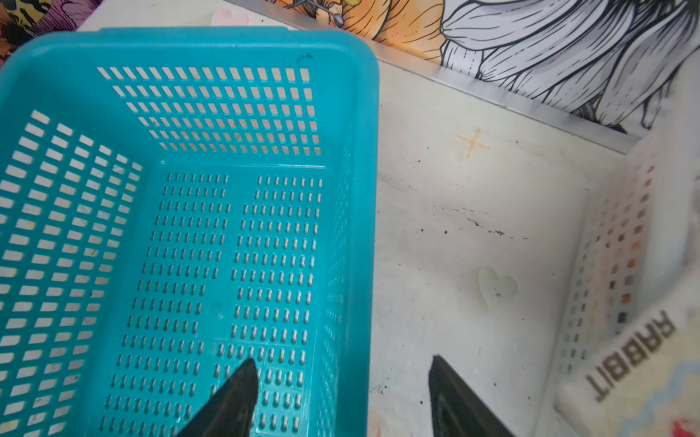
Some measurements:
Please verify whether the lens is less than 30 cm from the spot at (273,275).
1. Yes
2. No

1.

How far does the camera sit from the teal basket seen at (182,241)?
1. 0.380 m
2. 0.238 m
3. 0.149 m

2.

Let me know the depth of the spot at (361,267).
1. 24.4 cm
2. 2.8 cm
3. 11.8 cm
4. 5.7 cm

3.

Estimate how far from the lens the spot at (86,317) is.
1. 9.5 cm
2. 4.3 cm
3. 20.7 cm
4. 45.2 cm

3.

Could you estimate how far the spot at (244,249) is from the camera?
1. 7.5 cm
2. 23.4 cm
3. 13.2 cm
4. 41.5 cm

2.

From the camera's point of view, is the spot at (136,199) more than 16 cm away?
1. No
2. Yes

2.

